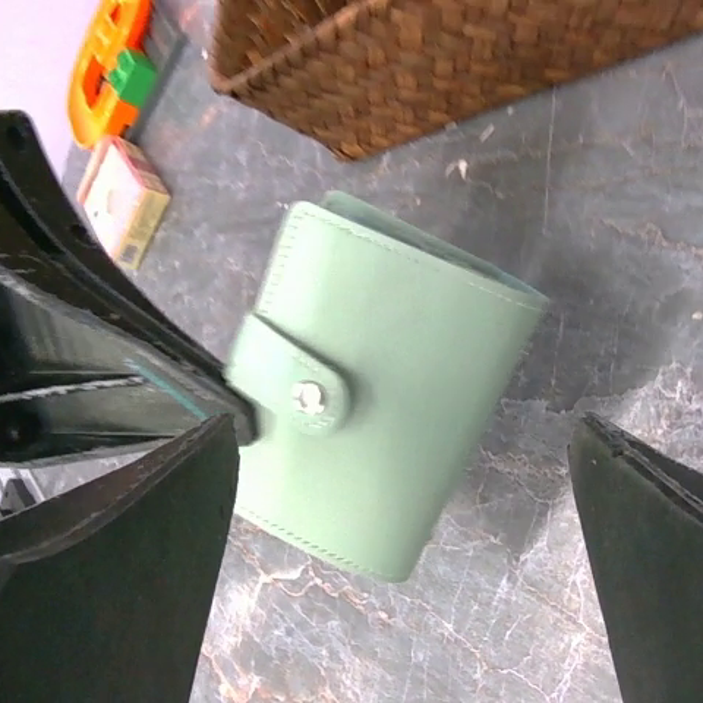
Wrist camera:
| shallower of the card holder at 388,322 and the wicker basket at 368,72 | The card holder |
| the card holder at 388,322 breadth | 8 cm |
| true distance the wicker basket at 368,72 to the card holder at 388,322 | 12 cm |
